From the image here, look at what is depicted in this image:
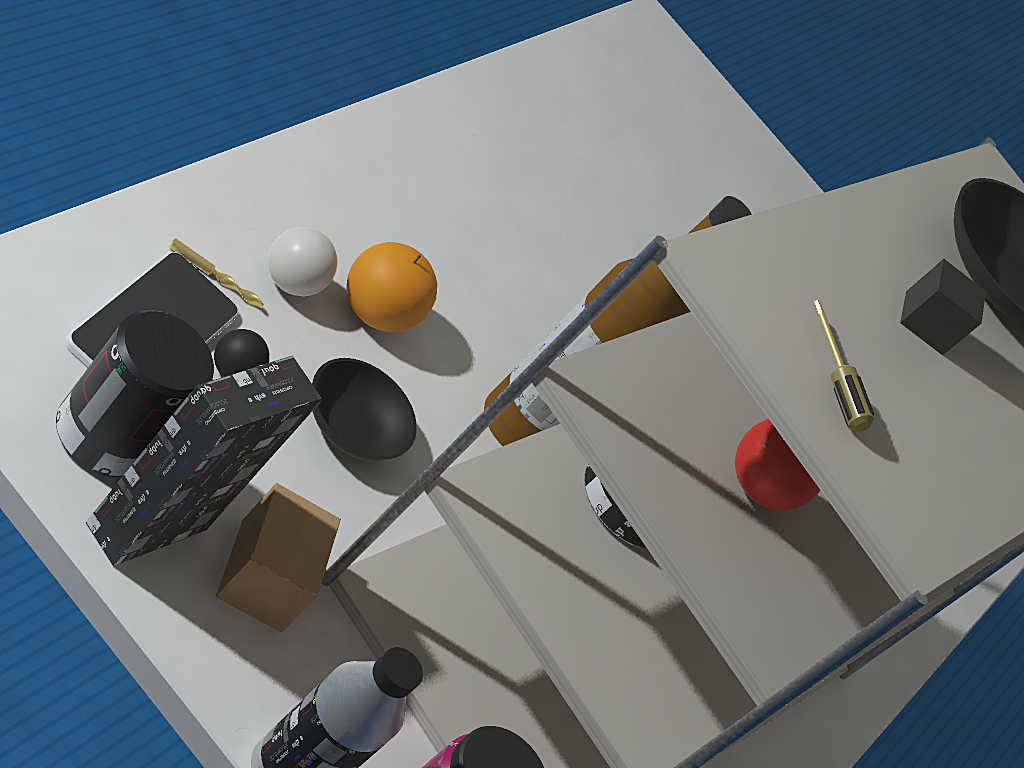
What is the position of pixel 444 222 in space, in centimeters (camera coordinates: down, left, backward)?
(-14.7, 6.1, -183.8)

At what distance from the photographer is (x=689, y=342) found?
144.1cm

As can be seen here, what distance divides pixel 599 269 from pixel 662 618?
0.544 metres

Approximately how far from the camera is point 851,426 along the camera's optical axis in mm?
1237

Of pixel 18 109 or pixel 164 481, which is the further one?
pixel 18 109

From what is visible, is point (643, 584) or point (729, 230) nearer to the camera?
point (729, 230)

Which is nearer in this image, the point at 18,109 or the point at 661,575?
the point at 661,575

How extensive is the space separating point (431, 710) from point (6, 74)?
5.883 feet

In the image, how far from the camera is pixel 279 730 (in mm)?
1352

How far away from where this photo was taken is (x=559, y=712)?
5.078 feet

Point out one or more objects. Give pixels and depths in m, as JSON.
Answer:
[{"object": "screwdriver", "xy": [847, 384], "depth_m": 1.244}, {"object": "can", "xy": [132, 390], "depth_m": 1.377}]

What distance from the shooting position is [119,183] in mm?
2983

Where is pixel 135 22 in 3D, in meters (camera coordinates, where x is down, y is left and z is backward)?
(-0.575, 0.599, -3.214)

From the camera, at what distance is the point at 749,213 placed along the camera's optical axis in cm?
155.7

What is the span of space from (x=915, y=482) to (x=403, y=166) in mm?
742

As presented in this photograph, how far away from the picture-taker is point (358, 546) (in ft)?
4.821

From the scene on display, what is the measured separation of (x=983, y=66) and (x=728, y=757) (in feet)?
11.797

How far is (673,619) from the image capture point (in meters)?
1.472
